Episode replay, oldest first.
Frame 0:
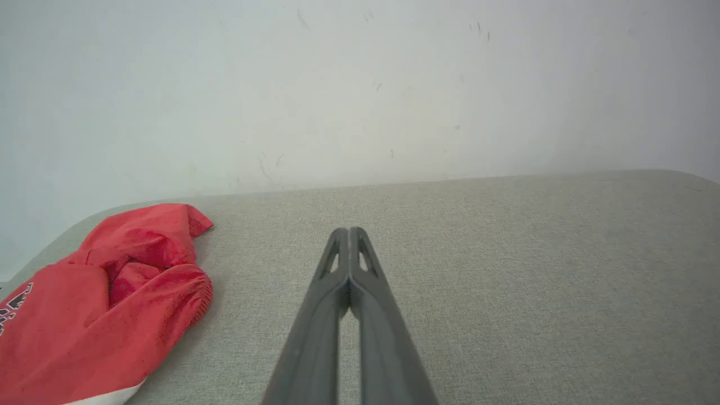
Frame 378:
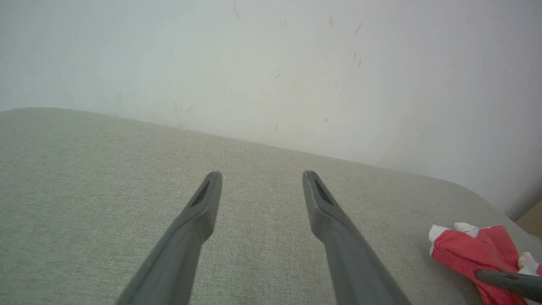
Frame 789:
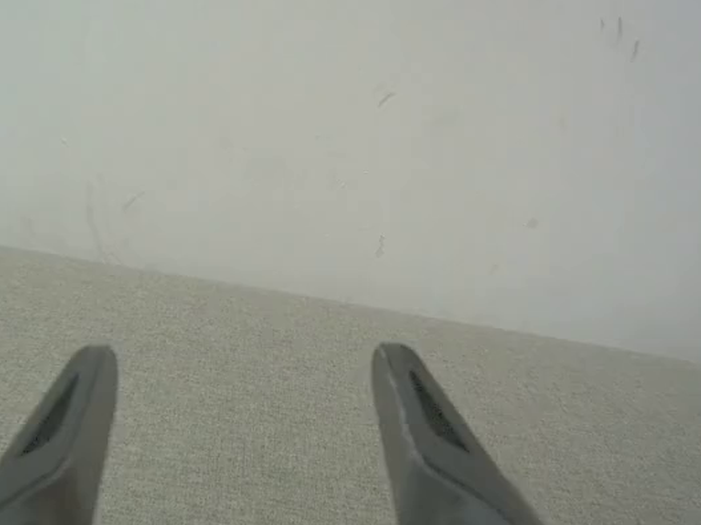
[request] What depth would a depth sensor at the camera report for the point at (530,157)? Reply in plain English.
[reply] 58.5 cm from the camera.
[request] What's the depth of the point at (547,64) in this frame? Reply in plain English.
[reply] I'd say 55.2 cm.
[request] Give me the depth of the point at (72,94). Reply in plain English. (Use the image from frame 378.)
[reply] 51.7 cm from the camera.
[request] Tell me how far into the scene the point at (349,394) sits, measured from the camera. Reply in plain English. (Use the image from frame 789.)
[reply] Maybe 35.4 cm.
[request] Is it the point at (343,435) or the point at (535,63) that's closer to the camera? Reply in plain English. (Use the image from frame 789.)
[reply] Pretty sure it's the point at (343,435).
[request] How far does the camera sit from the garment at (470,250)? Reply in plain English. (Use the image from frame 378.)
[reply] Close to 20.9 cm.
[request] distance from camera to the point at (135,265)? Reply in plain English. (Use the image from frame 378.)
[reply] About 17.3 cm.
